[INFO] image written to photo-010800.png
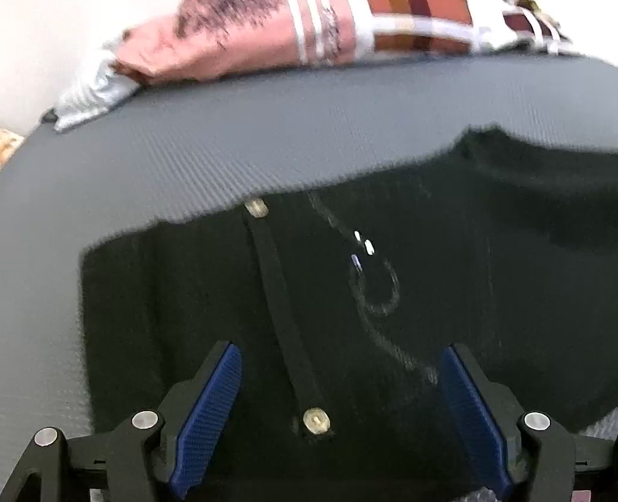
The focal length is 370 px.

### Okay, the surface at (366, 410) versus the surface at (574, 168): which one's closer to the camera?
the surface at (366, 410)

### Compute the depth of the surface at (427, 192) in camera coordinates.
about 20.7cm

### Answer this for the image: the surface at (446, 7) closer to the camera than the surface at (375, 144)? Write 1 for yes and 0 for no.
0

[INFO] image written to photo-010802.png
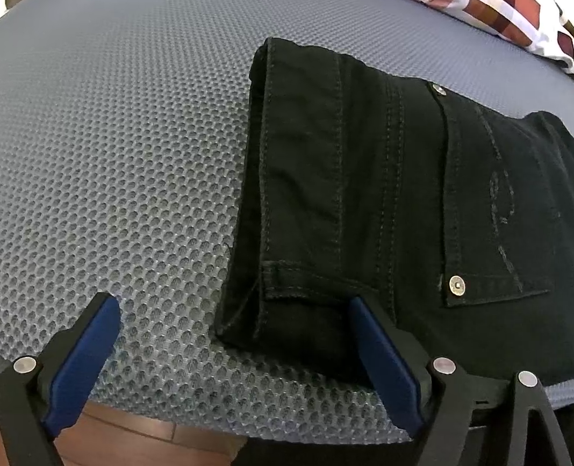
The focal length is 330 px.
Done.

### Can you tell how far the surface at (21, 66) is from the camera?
about 18.1cm

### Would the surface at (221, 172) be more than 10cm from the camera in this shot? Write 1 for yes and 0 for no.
1

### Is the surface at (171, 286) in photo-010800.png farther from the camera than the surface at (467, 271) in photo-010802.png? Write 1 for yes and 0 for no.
1

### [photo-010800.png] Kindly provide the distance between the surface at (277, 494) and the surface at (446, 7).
about 56.7cm

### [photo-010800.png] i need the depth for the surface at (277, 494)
about 11.8cm

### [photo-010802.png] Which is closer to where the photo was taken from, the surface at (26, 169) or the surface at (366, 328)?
the surface at (366, 328)

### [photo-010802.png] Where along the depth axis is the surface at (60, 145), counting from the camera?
about 15.5cm

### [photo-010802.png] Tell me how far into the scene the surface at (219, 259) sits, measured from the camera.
about 14.6cm

